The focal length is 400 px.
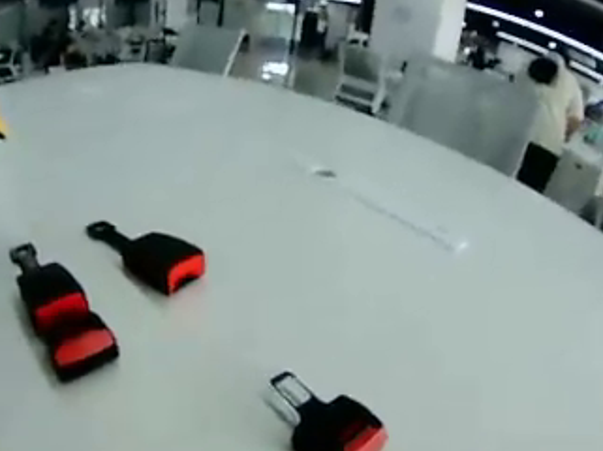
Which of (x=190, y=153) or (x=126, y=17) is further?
(x=126, y=17)

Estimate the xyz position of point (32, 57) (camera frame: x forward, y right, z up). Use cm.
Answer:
(406.1, -334.3, 243.8)

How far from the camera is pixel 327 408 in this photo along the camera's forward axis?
0.740 feet

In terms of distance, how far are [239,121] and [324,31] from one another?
5161 mm

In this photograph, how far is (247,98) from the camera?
1.16 m

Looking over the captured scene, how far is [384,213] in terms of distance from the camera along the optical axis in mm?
576

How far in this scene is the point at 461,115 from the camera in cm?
105.4

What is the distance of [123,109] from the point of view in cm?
88.8

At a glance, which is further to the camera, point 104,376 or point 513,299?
point 513,299

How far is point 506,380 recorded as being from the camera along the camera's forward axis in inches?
12.63

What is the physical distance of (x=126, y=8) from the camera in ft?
17.33

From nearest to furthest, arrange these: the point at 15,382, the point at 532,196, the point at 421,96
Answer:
the point at 15,382, the point at 532,196, the point at 421,96

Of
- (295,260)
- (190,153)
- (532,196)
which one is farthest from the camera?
(532,196)

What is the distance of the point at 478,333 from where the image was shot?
37.4 centimetres

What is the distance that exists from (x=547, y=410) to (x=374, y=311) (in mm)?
204

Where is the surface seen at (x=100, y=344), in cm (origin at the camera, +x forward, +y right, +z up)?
(23.5, -13.5, -7.9)

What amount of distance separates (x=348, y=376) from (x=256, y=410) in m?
0.08

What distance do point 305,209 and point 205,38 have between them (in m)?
1.52

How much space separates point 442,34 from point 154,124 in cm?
460.1

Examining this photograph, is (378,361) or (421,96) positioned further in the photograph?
(421,96)

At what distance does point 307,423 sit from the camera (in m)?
0.22

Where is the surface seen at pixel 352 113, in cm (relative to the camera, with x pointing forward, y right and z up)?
(119.4, 16.4, 34.6)

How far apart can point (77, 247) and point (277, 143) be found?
0.48 metres
